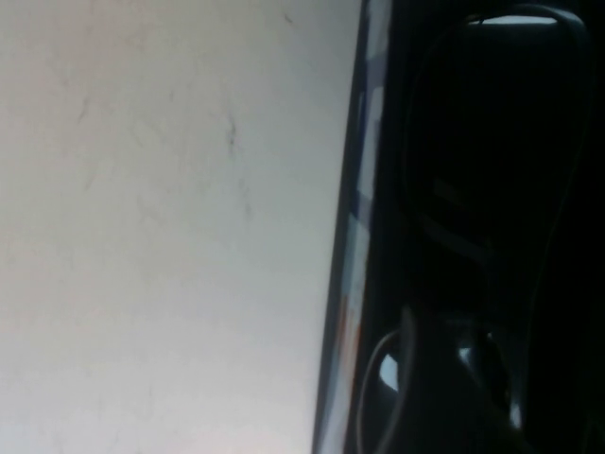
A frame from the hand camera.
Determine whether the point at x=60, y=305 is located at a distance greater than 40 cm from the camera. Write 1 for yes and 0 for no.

0

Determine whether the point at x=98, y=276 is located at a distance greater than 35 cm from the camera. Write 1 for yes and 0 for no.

0

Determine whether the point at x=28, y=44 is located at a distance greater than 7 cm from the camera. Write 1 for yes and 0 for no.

1

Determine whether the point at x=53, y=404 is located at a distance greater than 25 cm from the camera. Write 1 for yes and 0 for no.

0

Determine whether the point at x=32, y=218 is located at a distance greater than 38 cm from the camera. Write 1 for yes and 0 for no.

0

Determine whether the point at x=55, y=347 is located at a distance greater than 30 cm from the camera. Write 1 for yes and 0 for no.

0

